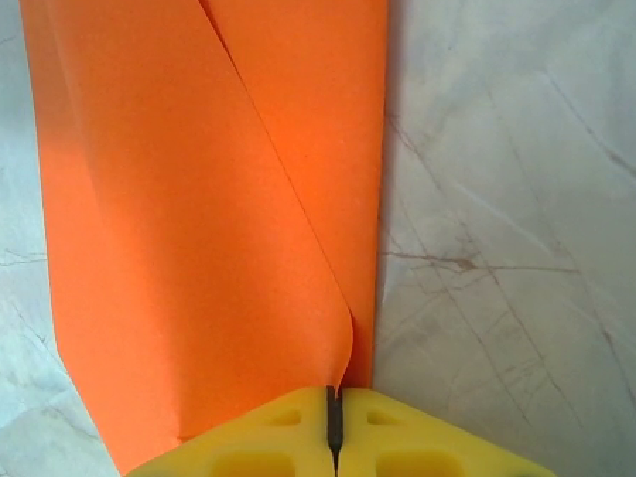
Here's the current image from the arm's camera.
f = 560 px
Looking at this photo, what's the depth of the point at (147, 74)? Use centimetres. About 9.1 centimetres.
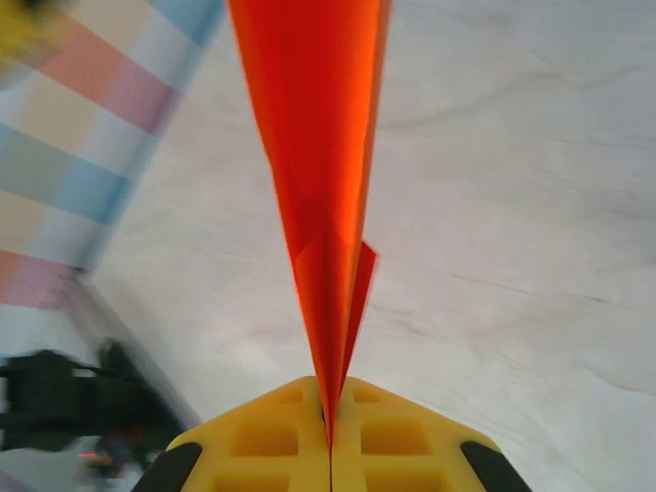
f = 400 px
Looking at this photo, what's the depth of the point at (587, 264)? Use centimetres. About 27.2 centimetres.
